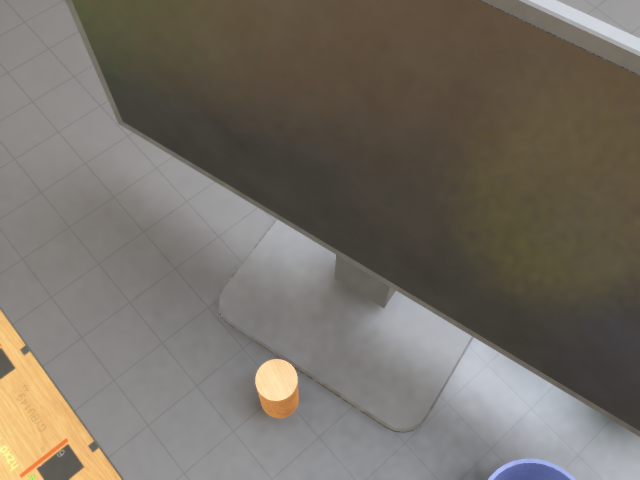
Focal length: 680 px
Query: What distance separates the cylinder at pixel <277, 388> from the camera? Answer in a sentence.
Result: The scene depth at the cylinder at pixel <277, 388> is 533 mm.
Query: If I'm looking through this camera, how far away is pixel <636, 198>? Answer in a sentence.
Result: The distance between the lens and pixel <636, 198> is 307 mm.
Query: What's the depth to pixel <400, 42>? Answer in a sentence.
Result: Pixel <400, 42> has a depth from the camera of 316 mm.
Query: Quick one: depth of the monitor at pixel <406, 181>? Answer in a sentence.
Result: The scene depth at the monitor at pixel <406, 181> is 409 mm.
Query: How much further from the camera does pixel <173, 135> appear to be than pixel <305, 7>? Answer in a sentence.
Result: Taking pixel <305, 7> as the reference, pixel <173, 135> is farther away by 228 mm.
